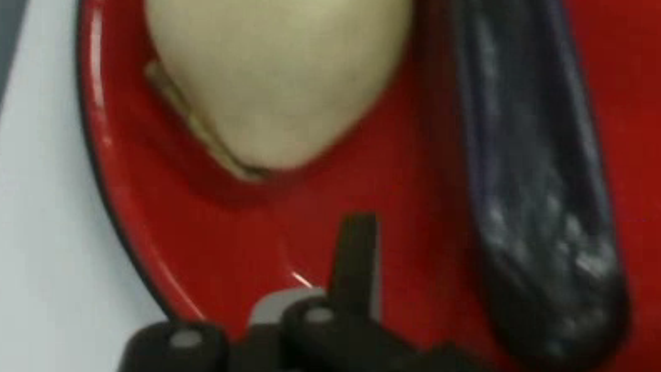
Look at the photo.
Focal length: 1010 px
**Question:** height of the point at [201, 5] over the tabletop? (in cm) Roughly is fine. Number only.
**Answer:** 6

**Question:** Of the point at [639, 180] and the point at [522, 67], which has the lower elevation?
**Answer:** point at [639, 180]

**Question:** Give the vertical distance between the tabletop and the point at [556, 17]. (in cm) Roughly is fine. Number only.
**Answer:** 3

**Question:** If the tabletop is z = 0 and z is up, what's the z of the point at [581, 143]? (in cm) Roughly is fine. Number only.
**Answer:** 3

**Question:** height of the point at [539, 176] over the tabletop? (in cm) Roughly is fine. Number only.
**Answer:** 3

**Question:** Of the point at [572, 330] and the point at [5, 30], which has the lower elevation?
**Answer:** point at [5, 30]

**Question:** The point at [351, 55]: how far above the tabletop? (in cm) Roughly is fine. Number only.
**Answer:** 5

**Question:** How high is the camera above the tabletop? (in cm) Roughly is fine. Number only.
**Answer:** 30

